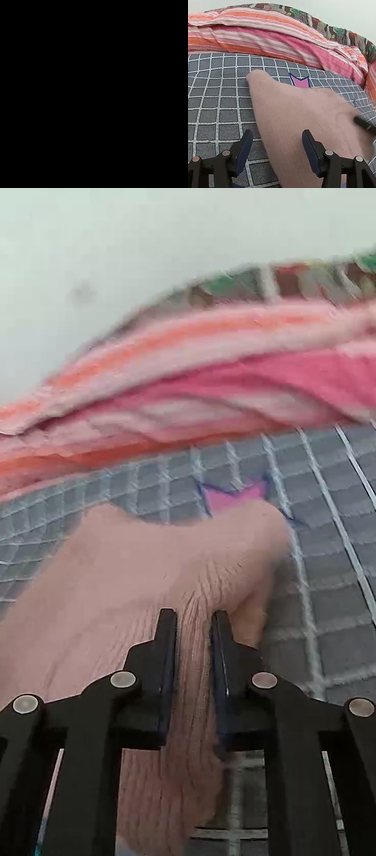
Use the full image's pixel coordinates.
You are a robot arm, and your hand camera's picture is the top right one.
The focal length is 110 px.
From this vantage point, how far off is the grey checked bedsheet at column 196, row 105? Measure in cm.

approx. 17.6 cm

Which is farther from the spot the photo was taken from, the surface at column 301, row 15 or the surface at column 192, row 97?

the surface at column 301, row 15

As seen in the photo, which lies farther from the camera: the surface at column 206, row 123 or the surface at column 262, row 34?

the surface at column 262, row 34

